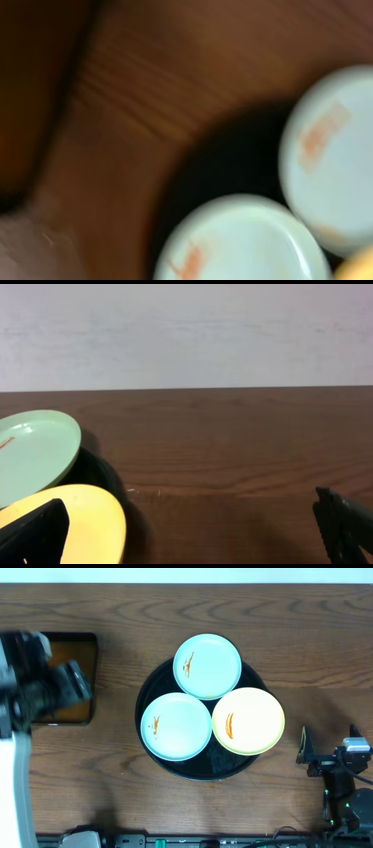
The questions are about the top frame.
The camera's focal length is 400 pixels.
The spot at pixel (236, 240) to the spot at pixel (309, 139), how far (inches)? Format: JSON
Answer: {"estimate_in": 5.0}
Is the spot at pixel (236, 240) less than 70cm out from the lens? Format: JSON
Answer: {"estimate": true}
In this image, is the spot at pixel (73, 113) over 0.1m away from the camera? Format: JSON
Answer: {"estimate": true}
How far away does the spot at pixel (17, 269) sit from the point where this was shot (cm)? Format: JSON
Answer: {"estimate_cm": 32.5}
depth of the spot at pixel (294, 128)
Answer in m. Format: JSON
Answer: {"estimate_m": 0.419}
